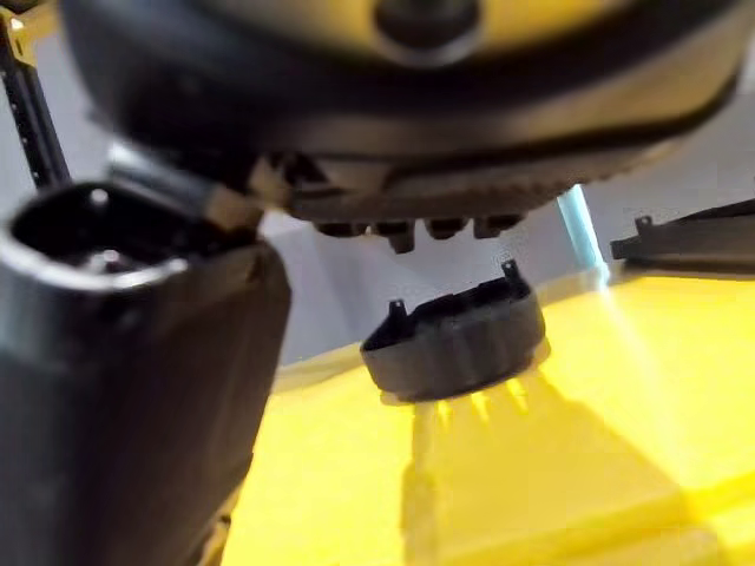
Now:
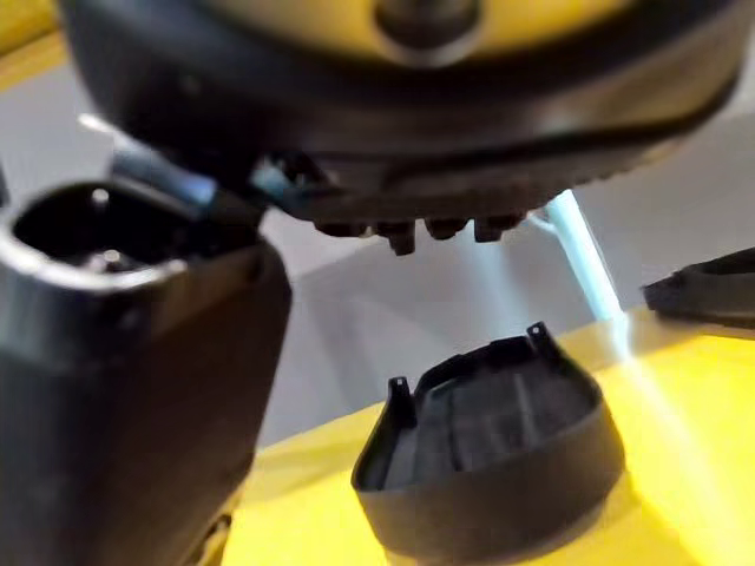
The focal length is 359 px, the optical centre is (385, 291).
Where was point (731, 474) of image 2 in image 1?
[608, 345]
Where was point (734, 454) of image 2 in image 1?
[616, 336]
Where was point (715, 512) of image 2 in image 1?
[587, 362]
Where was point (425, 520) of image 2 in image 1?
[399, 359]
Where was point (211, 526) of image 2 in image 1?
on the gripper
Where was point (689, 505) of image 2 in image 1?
[573, 360]
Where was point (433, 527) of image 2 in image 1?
[404, 363]
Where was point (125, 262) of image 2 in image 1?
on the gripper
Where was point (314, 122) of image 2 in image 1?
on the gripper
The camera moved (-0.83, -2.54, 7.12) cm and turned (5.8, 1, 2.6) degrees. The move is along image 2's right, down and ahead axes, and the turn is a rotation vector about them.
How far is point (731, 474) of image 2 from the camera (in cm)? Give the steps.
Same point in image 1: (608, 345)
Lens distortion: small
Corrected for the turn = (608, 345) rotated by (-5.8, -1, -2.6) degrees = (607, 372)
Parallax in x = 607 - 731 = -124 px
Pixels from centre = 607 - 385 = 222 px
Depth = (focal length × move right - pixels from centre × move ahead) / parallax = (359 × (-0.83) - 222 × 7.12) / (-124) = (-297.97 - 1580.64) / (-124) = -1878.61 / (-124) = 15.2 cm
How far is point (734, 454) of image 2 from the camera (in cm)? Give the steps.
Same point in image 1: (616, 336)
Lens distortion: small
Corrected for the turn = (616, 336) rotated by (-5.8, -1, -2.6) degrees = (614, 362)
Parallax in x = 614 - 734 = -120 px
Pixels from centre = 614 - 385 = 229 px
Depth = (focal length × move right - pixels from centre × move ahead) / parallax = (359 × (-0.83) - 229 × 7.12) / (-120) = (-297.97 - 1630.48) / (-120) = -1928.45 / (-120) = 16.1 cm
